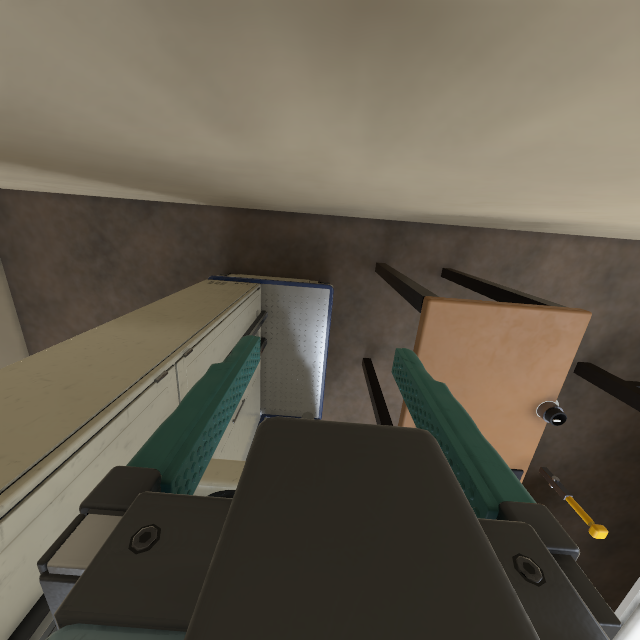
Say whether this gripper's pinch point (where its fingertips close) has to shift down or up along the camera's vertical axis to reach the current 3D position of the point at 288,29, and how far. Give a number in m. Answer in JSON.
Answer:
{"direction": "up", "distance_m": 0.109}

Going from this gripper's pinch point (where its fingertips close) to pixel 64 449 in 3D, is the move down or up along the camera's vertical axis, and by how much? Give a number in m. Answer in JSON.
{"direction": "down", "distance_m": 0.130}

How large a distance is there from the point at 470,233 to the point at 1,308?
2.462 m

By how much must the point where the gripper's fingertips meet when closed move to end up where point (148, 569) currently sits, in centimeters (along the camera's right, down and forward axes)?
(-3.2, 1.9, -12.4)

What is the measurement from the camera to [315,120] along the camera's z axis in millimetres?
153

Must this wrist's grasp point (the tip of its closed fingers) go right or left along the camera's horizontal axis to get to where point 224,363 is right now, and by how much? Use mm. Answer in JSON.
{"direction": "left", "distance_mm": 49}

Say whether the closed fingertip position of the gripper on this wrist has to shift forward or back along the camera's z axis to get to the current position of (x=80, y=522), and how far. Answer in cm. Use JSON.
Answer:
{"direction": "back", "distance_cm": 11.0}

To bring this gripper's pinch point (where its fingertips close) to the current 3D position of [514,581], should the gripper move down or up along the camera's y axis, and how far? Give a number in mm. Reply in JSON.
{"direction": "down", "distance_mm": 23}

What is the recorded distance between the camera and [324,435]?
0.045m

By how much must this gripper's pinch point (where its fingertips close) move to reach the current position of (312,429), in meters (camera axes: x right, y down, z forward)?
(-0.005, -0.003, -0.122)

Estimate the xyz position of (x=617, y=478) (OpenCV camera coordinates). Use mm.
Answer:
(1965, 1047, 1810)

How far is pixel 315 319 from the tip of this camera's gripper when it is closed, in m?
1.167

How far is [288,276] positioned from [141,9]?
4.470 feet

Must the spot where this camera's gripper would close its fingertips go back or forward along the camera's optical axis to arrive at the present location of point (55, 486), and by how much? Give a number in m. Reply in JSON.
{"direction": "forward", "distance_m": 0.137}

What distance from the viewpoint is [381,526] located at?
31mm

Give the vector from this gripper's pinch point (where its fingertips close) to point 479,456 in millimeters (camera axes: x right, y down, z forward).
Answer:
(45, 22, -82)

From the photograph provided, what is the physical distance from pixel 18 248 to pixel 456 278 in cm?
219.3

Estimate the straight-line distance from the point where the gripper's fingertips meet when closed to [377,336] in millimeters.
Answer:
1398

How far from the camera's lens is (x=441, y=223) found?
1.270 meters

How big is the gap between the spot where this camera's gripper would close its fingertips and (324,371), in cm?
128.2
